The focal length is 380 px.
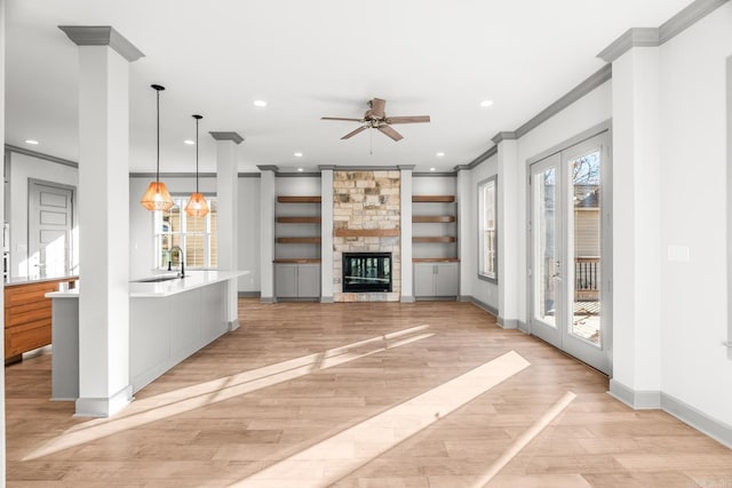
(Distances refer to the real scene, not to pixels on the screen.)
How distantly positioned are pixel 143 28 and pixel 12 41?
44.9 inches

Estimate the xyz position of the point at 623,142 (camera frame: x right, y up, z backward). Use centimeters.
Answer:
(204, 81, -298)

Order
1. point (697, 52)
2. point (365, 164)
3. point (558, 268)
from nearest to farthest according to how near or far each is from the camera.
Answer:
point (697, 52) → point (558, 268) → point (365, 164)

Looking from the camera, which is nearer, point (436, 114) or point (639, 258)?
point (639, 258)

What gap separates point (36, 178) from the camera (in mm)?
6492

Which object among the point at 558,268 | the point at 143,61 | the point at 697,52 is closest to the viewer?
the point at 697,52

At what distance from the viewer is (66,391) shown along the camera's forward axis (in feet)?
10.1

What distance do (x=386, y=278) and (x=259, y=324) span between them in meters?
2.99

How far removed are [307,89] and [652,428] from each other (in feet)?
13.3

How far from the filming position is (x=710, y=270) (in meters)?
2.48

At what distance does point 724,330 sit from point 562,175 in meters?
2.26

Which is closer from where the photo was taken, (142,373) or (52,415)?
(52,415)

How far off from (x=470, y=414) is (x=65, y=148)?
7.30m

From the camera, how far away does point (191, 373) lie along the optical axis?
3.69m

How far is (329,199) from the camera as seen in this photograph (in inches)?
307

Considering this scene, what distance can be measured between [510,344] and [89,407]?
4236 mm

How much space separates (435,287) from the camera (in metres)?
7.93

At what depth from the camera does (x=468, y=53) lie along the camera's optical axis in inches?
125

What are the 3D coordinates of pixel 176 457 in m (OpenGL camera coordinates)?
(-1.14, -1.29, -2.27)

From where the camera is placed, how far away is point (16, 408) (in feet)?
9.57

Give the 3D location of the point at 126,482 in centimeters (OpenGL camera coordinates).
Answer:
(-130, -130, -204)

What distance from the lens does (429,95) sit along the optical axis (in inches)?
159

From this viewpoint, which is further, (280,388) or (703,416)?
(280,388)
